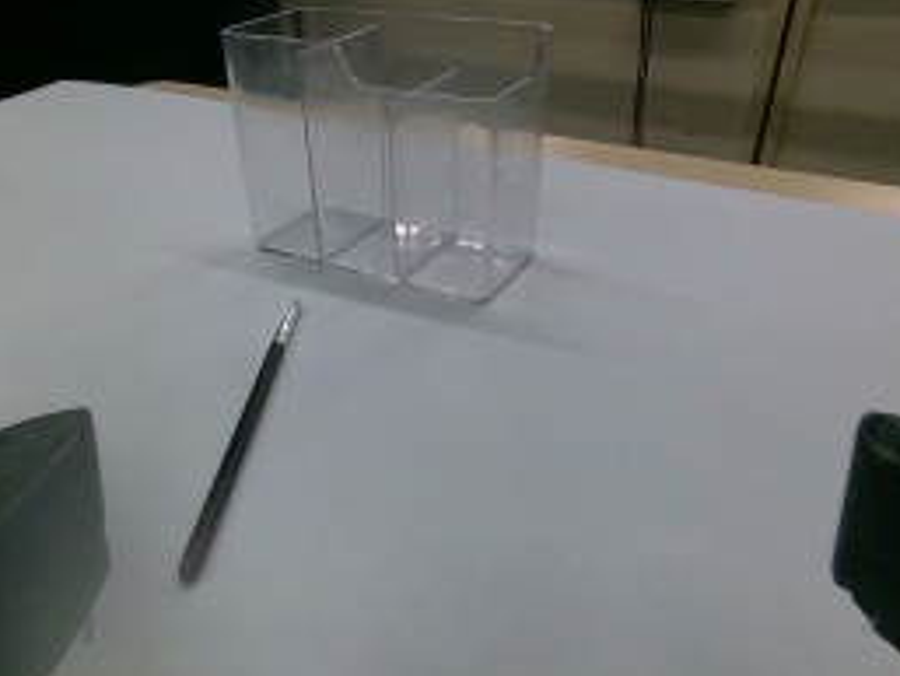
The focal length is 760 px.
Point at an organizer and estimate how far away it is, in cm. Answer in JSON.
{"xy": [386, 99], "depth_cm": 28.9}
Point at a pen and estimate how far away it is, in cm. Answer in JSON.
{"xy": [194, 551], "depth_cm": 21.3}
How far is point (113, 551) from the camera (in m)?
0.217
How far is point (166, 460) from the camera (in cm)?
24.8
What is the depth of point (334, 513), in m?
0.227
